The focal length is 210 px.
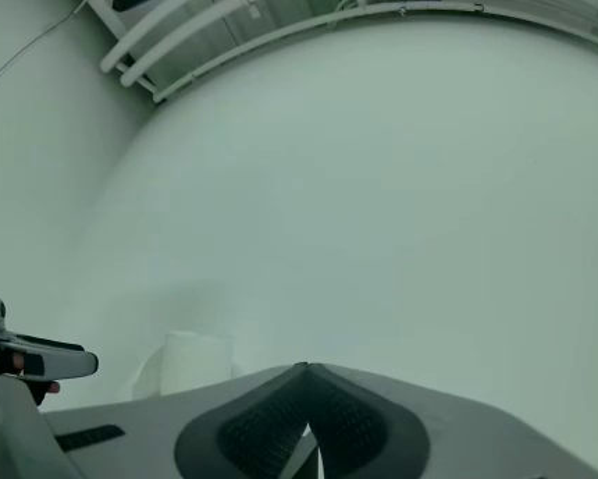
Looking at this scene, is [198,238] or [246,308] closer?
[246,308]

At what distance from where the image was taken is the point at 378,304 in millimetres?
205

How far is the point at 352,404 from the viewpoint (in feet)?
0.209

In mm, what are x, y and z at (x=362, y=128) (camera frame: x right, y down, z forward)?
(111, -199, 345)

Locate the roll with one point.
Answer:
[191,358]

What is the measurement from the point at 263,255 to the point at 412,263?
18.9 cm

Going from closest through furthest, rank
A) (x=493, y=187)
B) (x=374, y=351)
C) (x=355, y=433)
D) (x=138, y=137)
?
(x=355, y=433)
(x=374, y=351)
(x=493, y=187)
(x=138, y=137)

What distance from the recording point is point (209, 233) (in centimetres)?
35.2

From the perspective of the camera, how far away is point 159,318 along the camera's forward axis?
307mm

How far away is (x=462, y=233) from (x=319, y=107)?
1.283ft

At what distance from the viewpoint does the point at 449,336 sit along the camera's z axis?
164 millimetres

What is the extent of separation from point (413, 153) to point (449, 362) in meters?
0.278

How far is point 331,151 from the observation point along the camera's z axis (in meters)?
0.341

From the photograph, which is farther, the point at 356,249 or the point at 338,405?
the point at 356,249

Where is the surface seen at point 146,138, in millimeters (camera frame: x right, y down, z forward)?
(-812, -551, 941)

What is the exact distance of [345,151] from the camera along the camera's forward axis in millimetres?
330

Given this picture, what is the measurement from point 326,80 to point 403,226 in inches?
19.75

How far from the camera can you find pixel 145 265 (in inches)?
15.31
